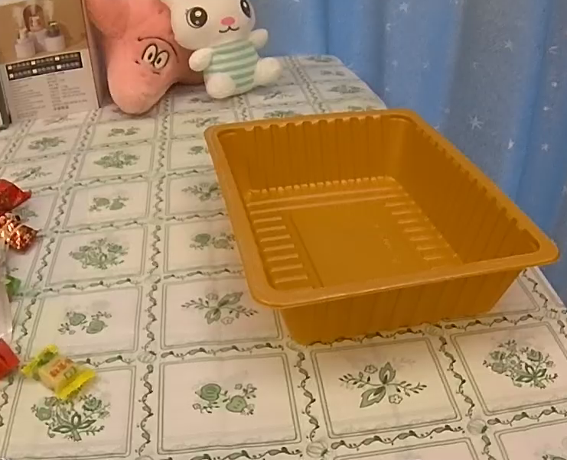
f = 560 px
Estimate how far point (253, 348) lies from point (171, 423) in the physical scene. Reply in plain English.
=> Roughly 0.082 m.
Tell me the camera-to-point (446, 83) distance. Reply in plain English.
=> 1.050 m or so.
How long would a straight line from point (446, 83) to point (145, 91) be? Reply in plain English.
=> I get 0.592 m.
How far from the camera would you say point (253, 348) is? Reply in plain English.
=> It's roughly 0.389 m from the lens.
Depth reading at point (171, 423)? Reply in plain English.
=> Depth: 0.333 m.
